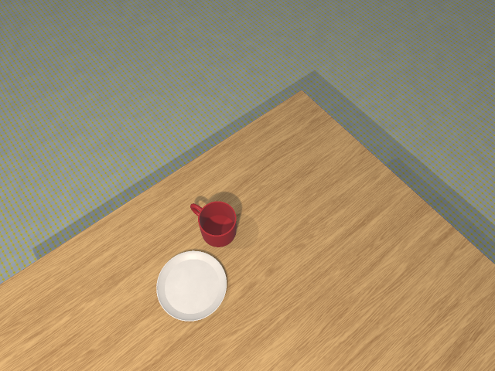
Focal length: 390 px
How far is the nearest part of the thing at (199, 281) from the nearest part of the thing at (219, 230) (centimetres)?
2.4 centimeters
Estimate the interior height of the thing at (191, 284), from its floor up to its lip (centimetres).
0.9 centimeters
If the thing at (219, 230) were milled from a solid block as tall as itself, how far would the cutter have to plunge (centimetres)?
7.1 centimeters
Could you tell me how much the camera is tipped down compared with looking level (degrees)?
62 deg
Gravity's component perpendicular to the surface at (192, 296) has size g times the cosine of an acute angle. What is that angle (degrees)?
0 deg
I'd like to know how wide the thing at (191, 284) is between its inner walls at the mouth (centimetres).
15.0 centimeters
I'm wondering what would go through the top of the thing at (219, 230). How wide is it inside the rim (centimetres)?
7.8 centimeters
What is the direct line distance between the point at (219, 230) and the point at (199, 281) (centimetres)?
12.7 centimeters
